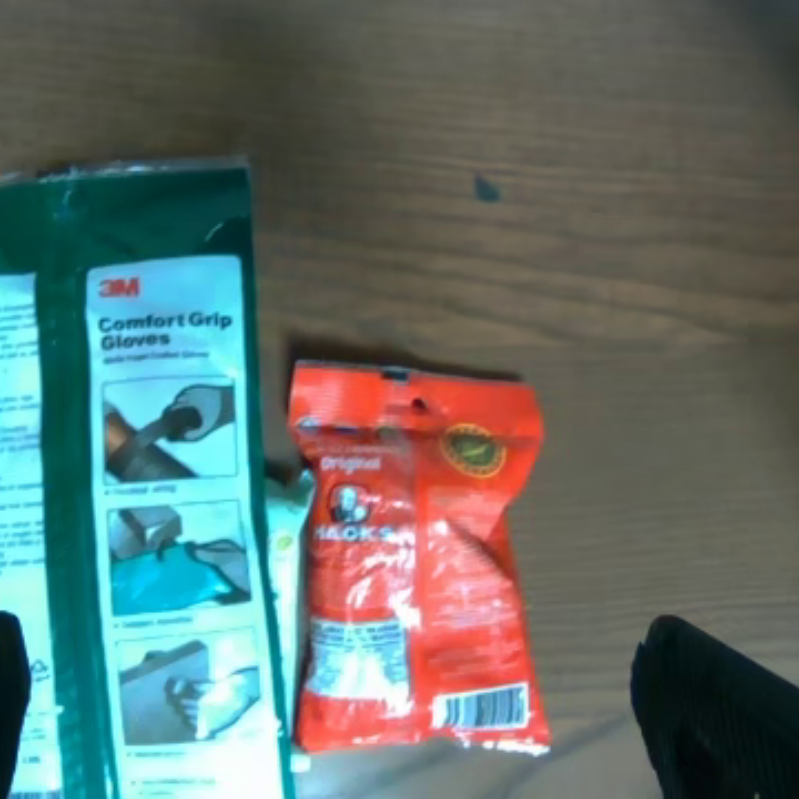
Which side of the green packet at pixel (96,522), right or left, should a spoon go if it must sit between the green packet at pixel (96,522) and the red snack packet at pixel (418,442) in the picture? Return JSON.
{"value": "right"}
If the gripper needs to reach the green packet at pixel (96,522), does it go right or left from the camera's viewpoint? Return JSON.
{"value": "left"}
